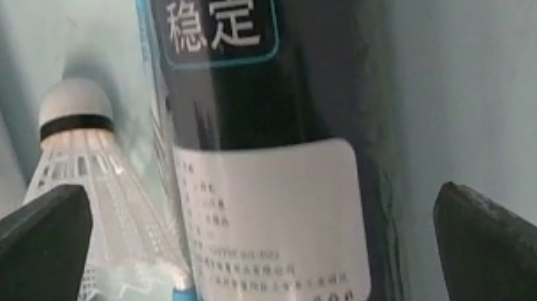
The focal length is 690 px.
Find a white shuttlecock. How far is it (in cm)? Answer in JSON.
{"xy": [136, 254], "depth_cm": 24.8}
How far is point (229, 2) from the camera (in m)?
0.159
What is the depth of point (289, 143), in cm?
16.3
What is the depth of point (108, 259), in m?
0.243
